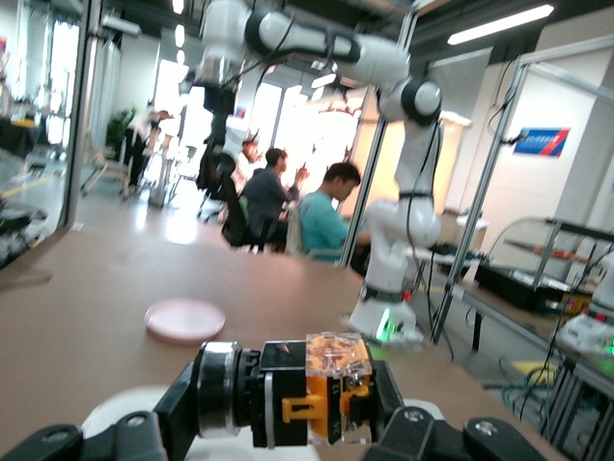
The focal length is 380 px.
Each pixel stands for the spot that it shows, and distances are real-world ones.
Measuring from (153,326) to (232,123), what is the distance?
1.595 feet

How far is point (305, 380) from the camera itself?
0.130m

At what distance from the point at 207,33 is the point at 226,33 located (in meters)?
0.039

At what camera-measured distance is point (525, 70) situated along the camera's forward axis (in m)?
1.794

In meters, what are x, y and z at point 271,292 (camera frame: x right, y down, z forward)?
(-0.118, 0.208, 1.258)

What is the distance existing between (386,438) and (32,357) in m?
0.790

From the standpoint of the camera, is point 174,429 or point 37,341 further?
point 37,341

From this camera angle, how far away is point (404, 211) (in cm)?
98.5

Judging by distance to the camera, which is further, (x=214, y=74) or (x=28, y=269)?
(x=28, y=269)

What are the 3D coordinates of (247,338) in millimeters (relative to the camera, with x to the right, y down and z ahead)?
(-145, 264, 910)

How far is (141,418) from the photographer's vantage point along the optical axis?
112 mm

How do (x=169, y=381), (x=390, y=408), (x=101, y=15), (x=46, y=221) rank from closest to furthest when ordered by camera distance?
(x=390, y=408), (x=169, y=381), (x=101, y=15), (x=46, y=221)

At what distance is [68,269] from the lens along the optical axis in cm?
106.0

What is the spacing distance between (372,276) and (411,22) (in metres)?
1.171

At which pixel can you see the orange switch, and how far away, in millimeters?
(309, 389), 131 millimeters

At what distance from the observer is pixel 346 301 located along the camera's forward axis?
133.5 centimetres

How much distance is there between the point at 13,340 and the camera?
27.71 inches

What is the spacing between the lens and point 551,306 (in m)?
1.740
